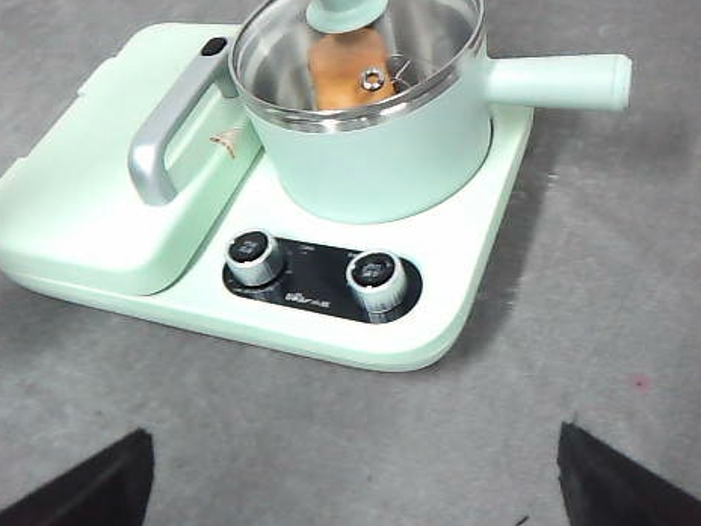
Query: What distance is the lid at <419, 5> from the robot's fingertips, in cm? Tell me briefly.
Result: 39.1cm in a straight line.
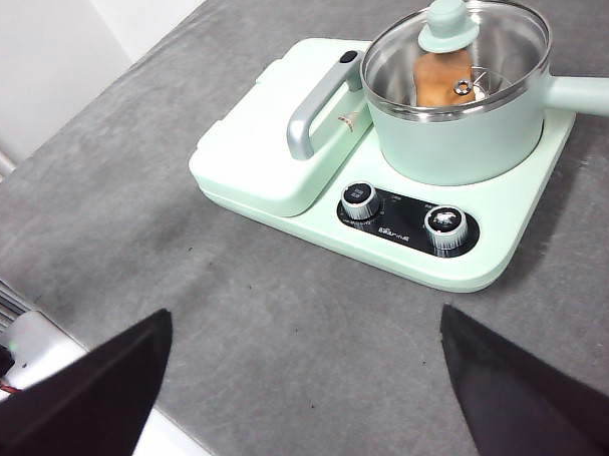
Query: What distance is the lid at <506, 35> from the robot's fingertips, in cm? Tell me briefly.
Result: 39.2cm in a straight line.
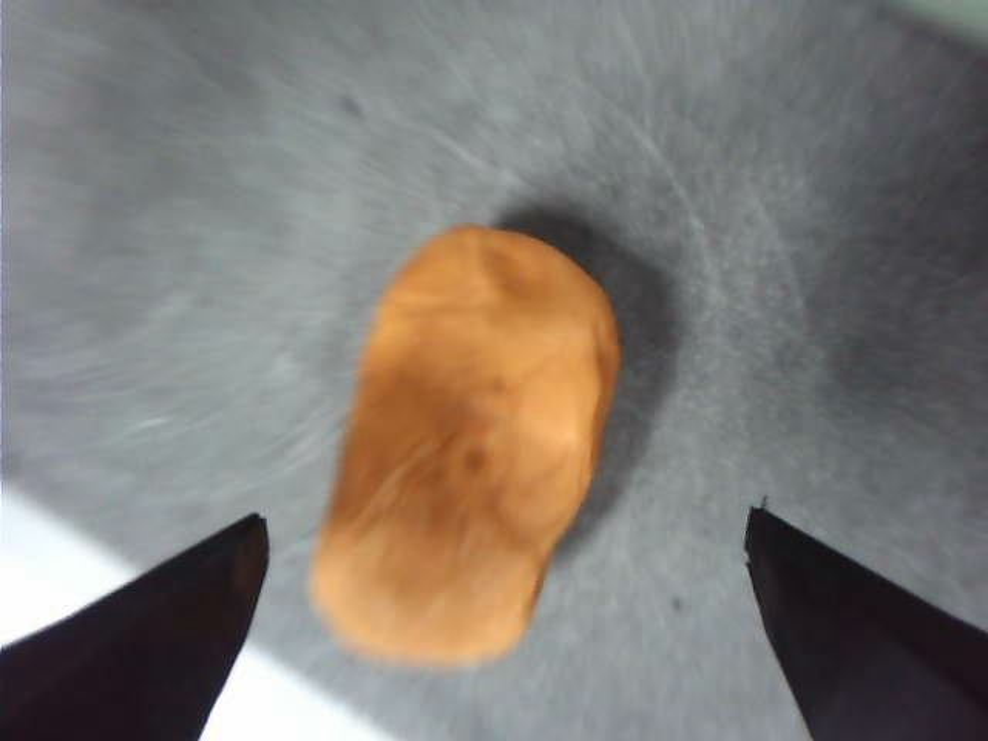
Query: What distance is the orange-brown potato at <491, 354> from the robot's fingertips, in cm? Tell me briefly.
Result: 3.2cm in a straight line.
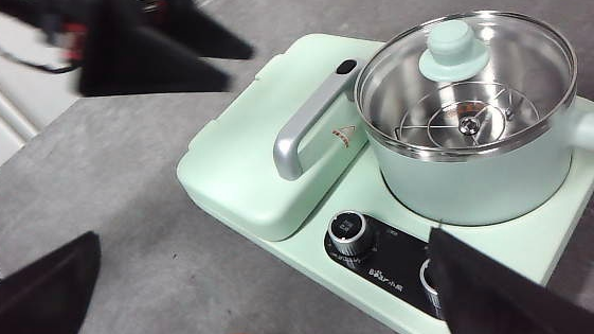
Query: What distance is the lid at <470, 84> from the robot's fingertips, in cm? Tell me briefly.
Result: 28.0cm in a straight line.
